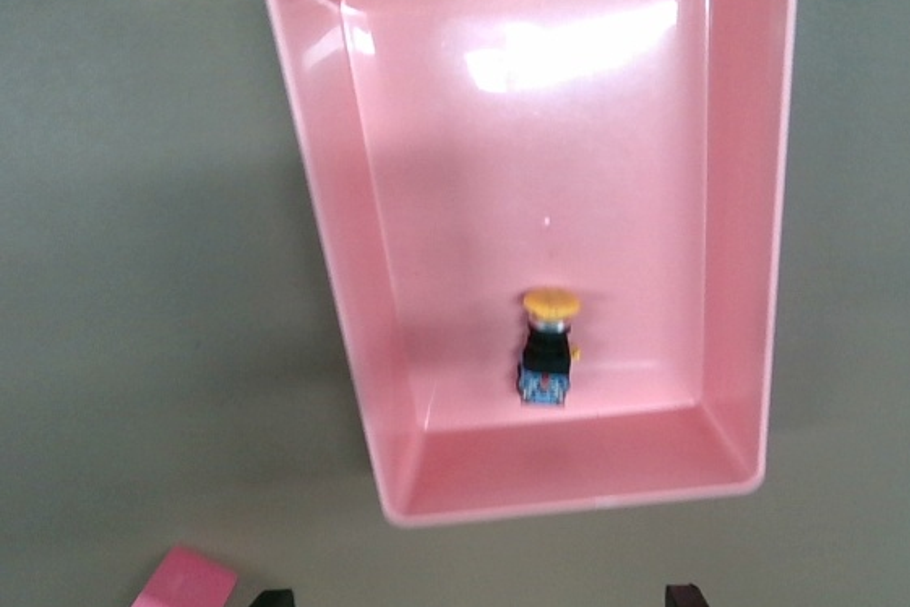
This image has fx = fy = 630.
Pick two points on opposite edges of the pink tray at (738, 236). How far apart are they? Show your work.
Real size ≈ 24.2 cm
Edge pixels: (325, 251), (777, 251)
Size in pixels = 777 - 325 = 452 px
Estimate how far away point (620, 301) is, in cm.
44.6
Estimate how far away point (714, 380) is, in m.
0.450
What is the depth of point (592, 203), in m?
0.417
